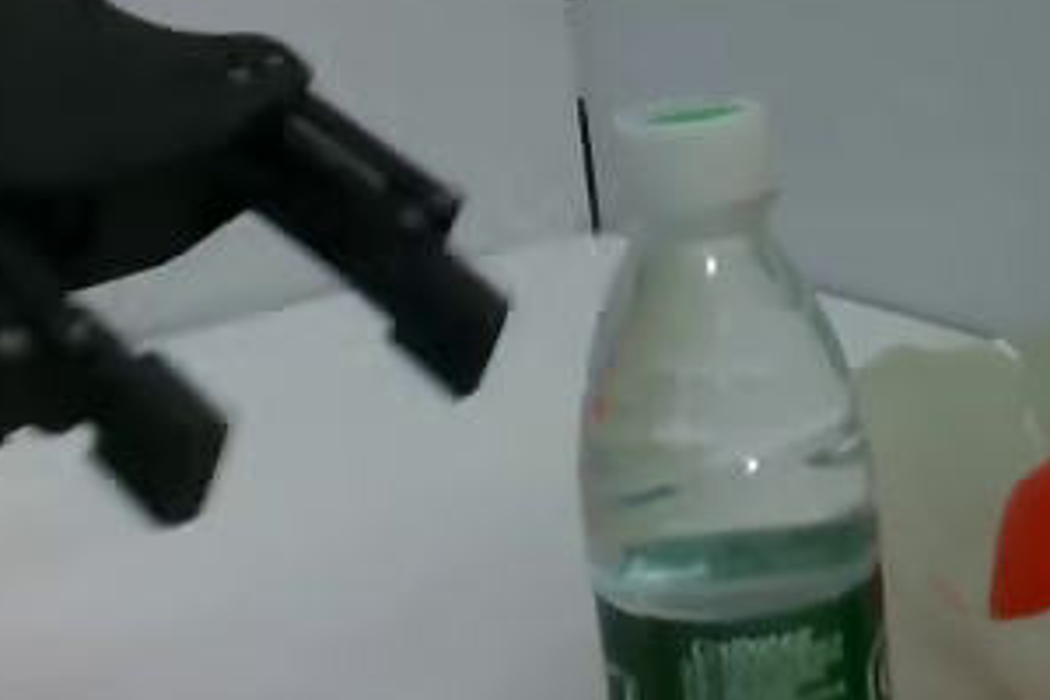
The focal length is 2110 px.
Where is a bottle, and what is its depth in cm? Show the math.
Position in the image: (726, 439)
Endpoints: (585, 531), (871, 506)
Apparent size = √((871 − 585)² + (531 − 506)²) = 287 px
Physical size ≈ 5.9 cm
Distance = focal length × physical size / apparent size = 2110 × 5.9 / 287 = 43.4 cm
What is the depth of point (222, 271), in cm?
99.5
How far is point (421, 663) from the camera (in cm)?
61.0
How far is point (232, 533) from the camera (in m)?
0.73
